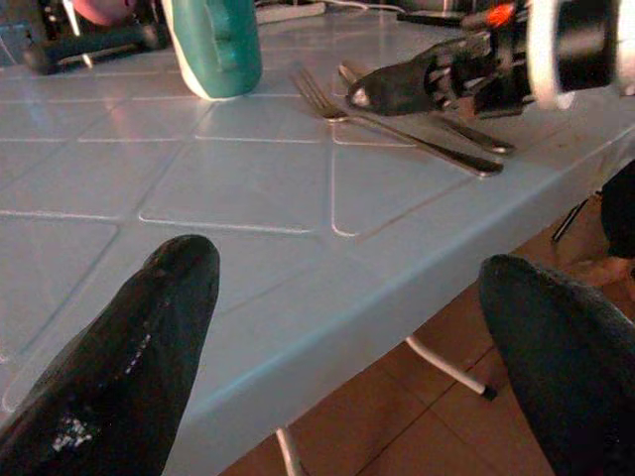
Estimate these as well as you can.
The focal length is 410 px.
the surface at (42, 140) depth estimate ... 32.9 cm
sensor-to-surface at (189, 49) distance ... 34.7 cm
the surface at (189, 49) → the surface at (114, 15) length ... 39.8 cm
distance camera to the surface at (424, 285) ... 17.9 cm
the surface at (289, 86) depth from viewpoint ... 39.4 cm
